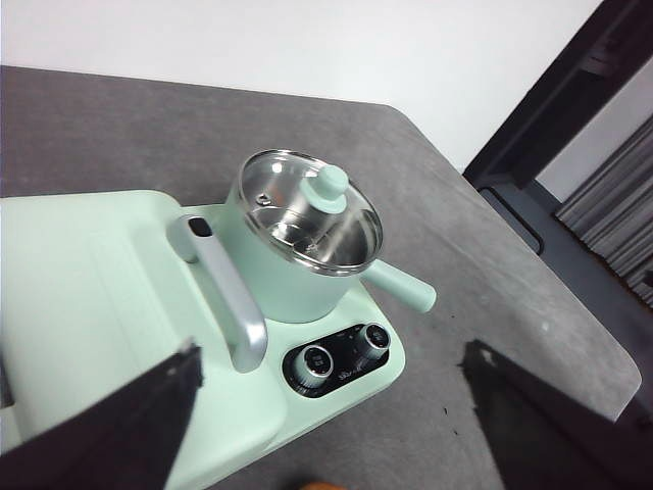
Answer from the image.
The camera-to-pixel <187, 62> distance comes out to 73.4 centimeters.
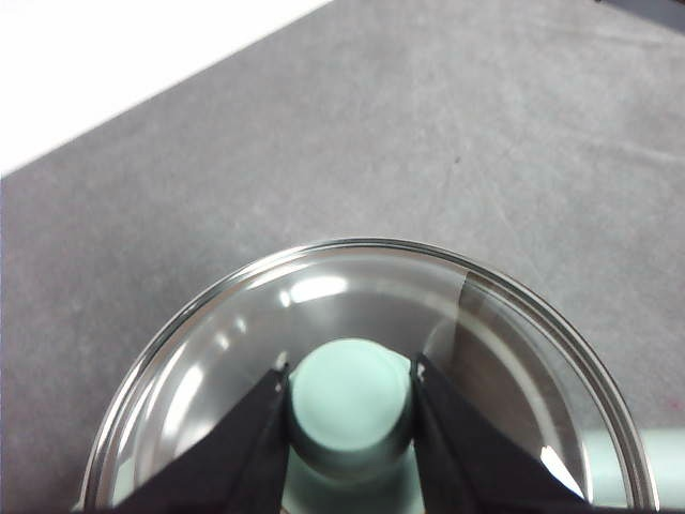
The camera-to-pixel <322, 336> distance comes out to 18.5 centimeters.
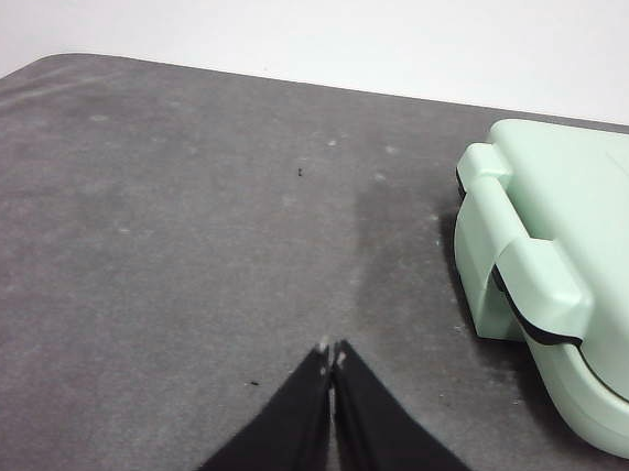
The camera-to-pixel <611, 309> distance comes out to 20.3 centimeters.
